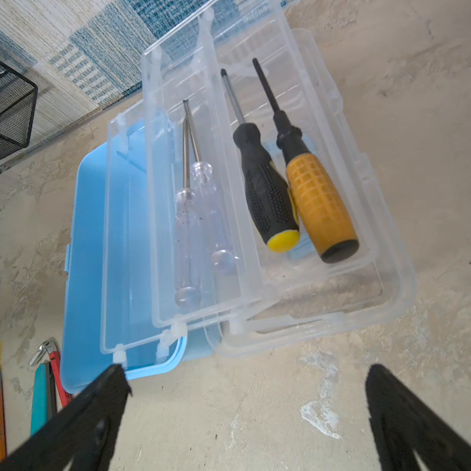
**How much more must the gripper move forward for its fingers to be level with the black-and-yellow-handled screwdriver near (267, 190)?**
7.2cm or so.

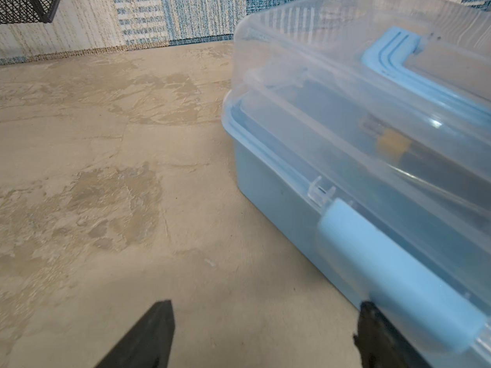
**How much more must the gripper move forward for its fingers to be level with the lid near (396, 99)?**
3.8cm or so.

